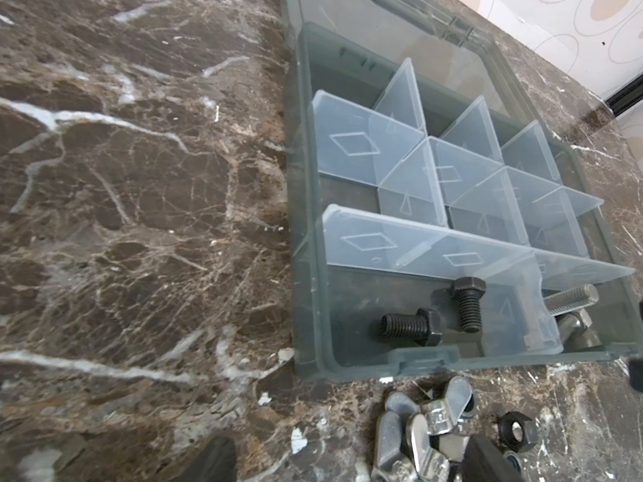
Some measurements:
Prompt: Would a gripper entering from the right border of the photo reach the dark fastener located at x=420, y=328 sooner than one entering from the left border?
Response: yes

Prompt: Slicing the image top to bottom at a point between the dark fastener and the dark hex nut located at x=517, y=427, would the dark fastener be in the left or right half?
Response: left

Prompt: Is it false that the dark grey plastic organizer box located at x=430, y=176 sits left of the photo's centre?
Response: yes

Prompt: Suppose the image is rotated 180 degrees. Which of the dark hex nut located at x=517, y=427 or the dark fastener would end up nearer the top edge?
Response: the dark hex nut

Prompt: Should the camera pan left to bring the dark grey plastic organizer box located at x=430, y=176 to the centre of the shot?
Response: no

